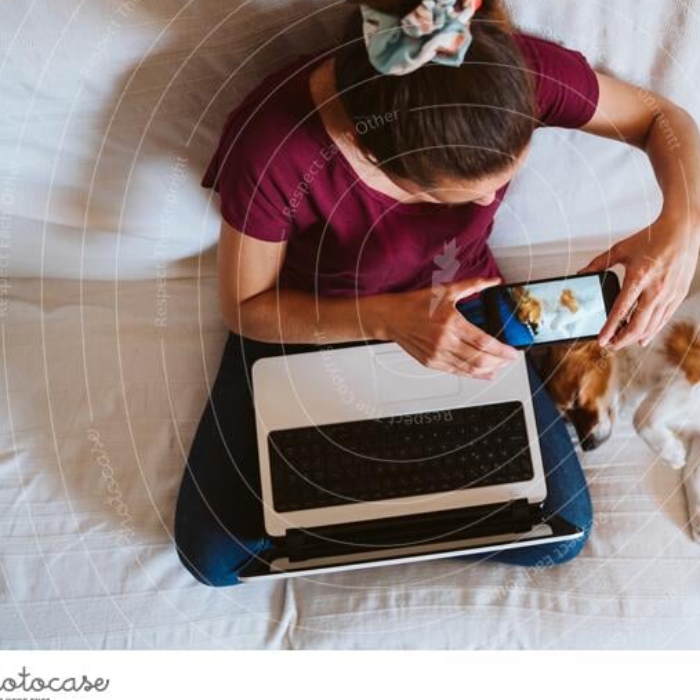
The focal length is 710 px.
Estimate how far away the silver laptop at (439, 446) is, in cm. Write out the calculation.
Endpoints: (259, 468), (580, 468)
Real size ≈ 33.0 cm
Apparent size = 580 - 259 = 321 px
Depth = focal length × real size / apparent size = 710 × 33.0 / 321 = 73.0 cm
